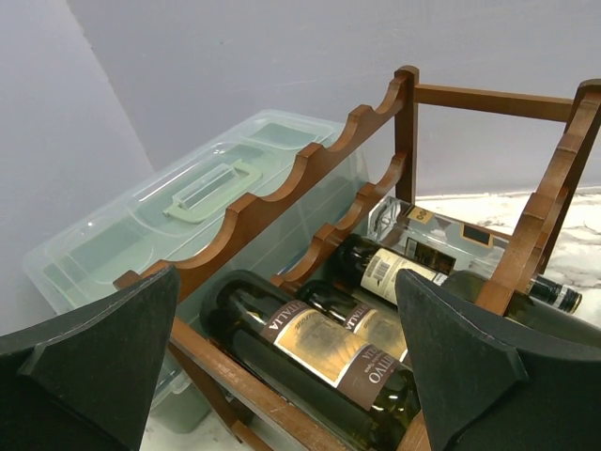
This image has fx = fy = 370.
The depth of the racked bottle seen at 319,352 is 277 mm.
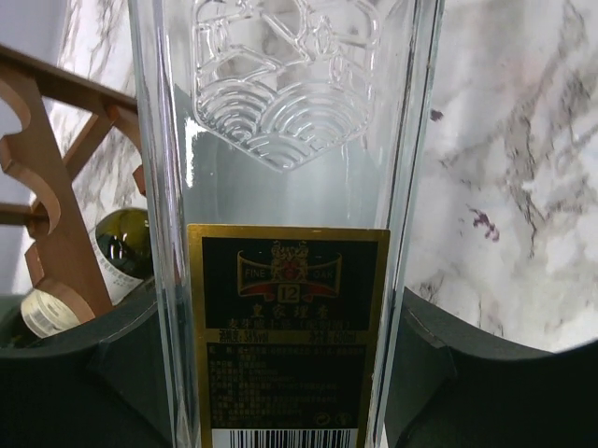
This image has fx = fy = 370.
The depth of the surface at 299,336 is 64 mm.
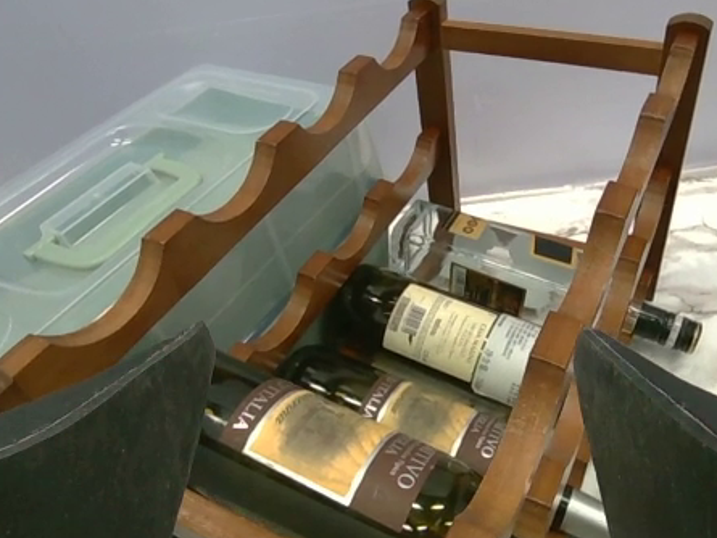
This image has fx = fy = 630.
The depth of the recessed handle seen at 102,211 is 457 mm.
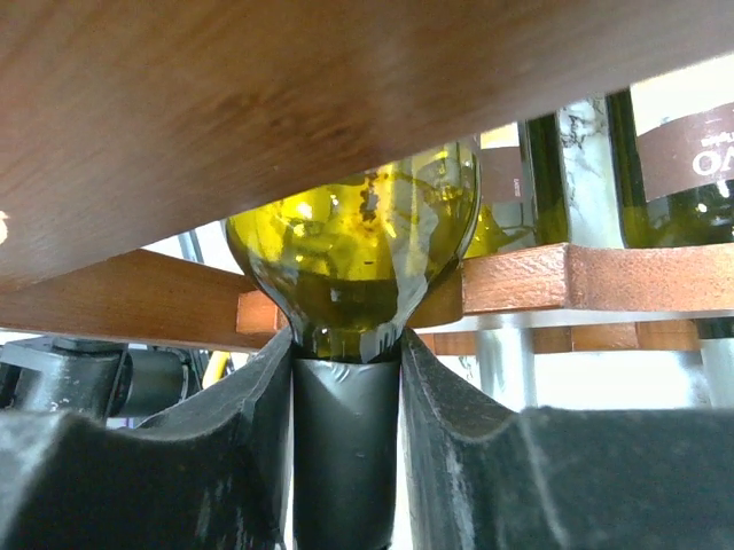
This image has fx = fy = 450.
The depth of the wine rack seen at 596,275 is 102 mm.
